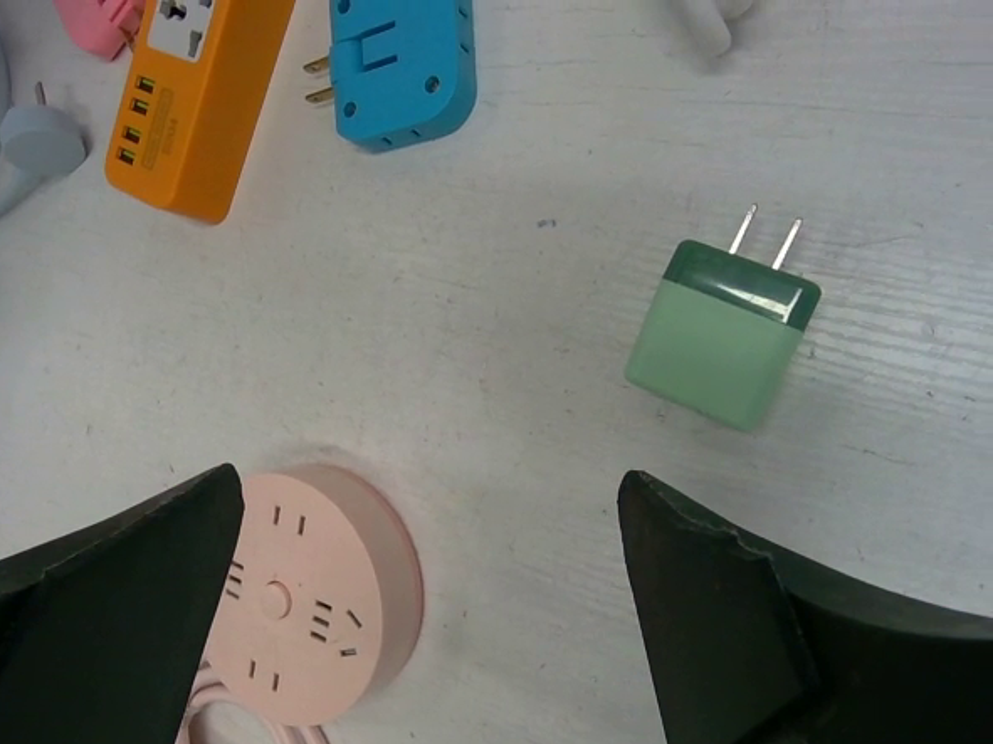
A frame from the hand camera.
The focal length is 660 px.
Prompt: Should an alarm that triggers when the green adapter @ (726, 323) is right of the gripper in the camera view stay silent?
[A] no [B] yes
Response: [A]

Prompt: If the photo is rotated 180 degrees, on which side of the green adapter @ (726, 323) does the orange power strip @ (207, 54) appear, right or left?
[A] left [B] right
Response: [B]

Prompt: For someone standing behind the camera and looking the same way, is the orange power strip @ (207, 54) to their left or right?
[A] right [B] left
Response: [B]

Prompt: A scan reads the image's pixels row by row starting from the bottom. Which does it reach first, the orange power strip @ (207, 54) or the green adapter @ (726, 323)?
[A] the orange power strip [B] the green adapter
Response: [B]

